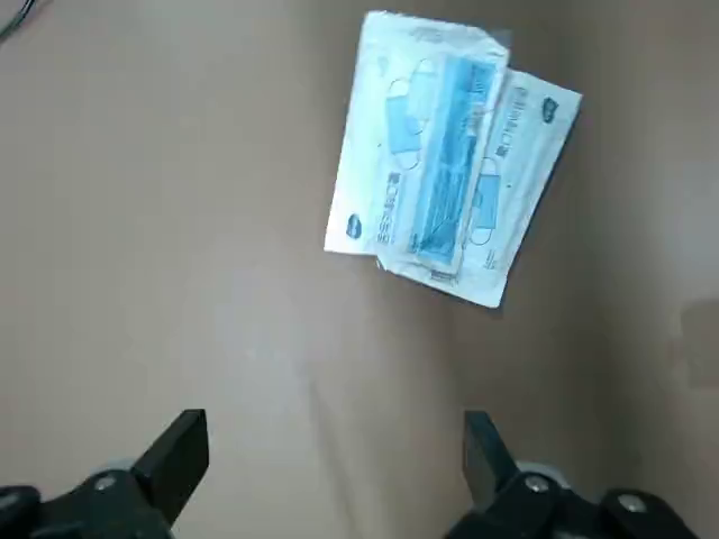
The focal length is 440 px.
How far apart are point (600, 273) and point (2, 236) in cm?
66.4

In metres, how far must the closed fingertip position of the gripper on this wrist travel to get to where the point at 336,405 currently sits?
0.37

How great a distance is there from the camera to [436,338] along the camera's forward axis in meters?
0.50

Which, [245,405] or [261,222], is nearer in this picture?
[261,222]

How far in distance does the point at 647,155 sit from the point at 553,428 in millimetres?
334

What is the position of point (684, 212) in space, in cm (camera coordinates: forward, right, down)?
(49.1, 36.7, -7.2)

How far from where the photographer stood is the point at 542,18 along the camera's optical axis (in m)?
0.45

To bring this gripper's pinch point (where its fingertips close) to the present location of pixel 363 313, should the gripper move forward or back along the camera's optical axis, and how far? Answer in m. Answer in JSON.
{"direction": "forward", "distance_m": 0.340}

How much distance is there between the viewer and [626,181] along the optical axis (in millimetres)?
482

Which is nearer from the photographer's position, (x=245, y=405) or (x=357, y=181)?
(x=357, y=181)

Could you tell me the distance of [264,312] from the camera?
49.1 cm

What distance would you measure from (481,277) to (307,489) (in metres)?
0.33

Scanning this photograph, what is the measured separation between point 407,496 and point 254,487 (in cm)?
18.8

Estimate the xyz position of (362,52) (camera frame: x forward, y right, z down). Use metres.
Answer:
(0.449, 0.001, -0.231)

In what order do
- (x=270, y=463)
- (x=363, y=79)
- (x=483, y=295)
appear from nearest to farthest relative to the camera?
(x=363, y=79) → (x=483, y=295) → (x=270, y=463)

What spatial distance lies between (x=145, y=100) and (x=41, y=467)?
17.41 inches

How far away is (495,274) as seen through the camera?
0.48 meters

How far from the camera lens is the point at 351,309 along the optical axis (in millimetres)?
494

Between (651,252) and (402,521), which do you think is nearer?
(651,252)

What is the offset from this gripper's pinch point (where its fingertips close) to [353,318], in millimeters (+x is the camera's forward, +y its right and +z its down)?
(340, -1, -2)

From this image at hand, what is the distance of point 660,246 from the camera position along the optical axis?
49.6 centimetres

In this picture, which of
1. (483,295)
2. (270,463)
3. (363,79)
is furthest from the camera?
(270,463)

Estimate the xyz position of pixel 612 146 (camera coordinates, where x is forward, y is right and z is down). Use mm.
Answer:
(475, 276, -142)

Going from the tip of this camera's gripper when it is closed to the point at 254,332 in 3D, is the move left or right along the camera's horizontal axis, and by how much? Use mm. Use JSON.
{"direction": "left", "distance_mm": 113}

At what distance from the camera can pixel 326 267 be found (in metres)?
0.48

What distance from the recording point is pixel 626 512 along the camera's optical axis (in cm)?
8.6

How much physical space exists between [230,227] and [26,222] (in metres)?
0.22
